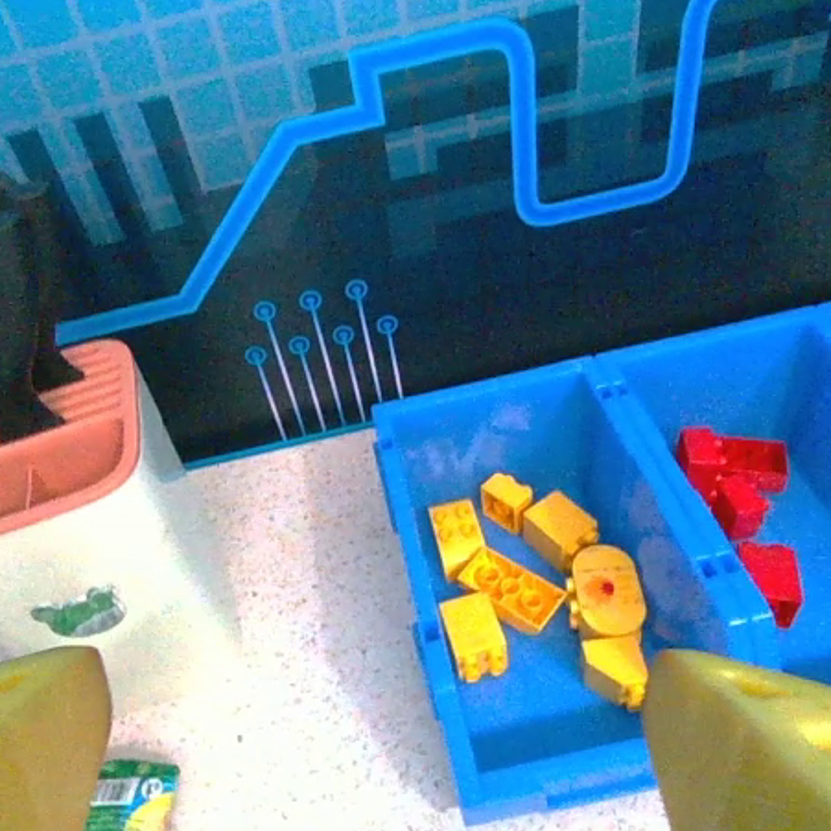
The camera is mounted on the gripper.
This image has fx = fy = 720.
Left or right: which way does the yellow brick located at 507,498 travel to reach the green packet in this shot? -> left
Should the gripper move down or up in the image if it needs to close in on the green packet? -> down
If we drive the gripper forward 0.7 m, do the fingertips go past the point where they'd be even with the yellow brick located at 507,498? -> yes
What horizontal direction, left or right, takes the green packet to the yellow lego located at 476,636 in this picture? -> right
